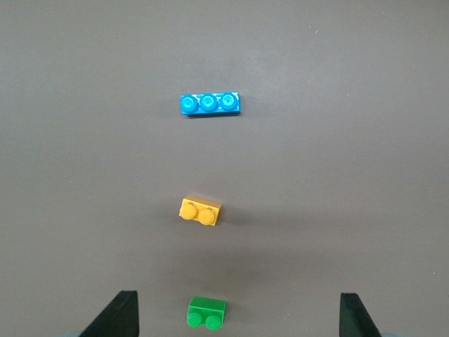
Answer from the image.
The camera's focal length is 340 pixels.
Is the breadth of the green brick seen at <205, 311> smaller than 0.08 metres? yep
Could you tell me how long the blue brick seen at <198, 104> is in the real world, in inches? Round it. It's 4 inches long.
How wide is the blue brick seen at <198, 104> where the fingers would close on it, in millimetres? I'd estimate 34 millimetres.
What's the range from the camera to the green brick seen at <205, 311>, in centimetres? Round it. 59 centimetres from the camera.
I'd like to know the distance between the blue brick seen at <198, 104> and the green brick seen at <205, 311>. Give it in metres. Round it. That's roughly 0.35 metres.
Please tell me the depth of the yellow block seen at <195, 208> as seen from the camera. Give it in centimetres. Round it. Looks like 56 centimetres.
